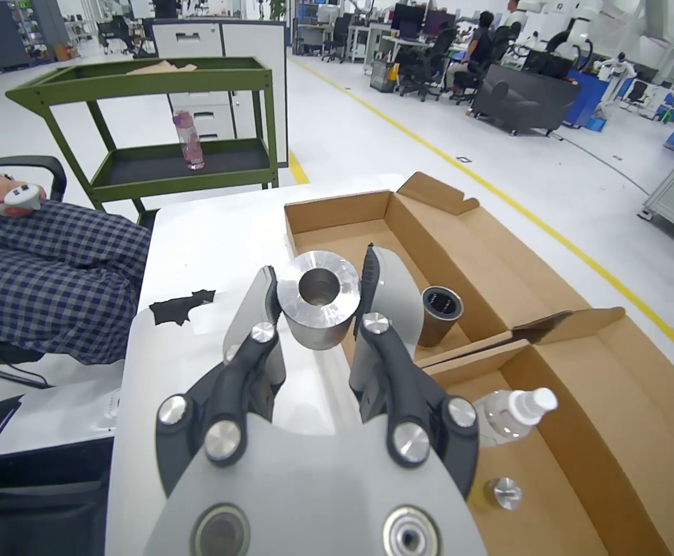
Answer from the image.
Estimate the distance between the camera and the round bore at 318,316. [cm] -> 10 cm
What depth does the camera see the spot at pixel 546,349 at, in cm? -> 28 cm
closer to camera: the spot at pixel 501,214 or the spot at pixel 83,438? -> The spot at pixel 83,438
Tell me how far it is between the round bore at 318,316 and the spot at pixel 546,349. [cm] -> 32 cm
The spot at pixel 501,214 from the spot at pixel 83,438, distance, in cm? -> 216 cm
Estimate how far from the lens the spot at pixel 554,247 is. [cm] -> 145 cm
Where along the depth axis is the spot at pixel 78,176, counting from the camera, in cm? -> 75 cm
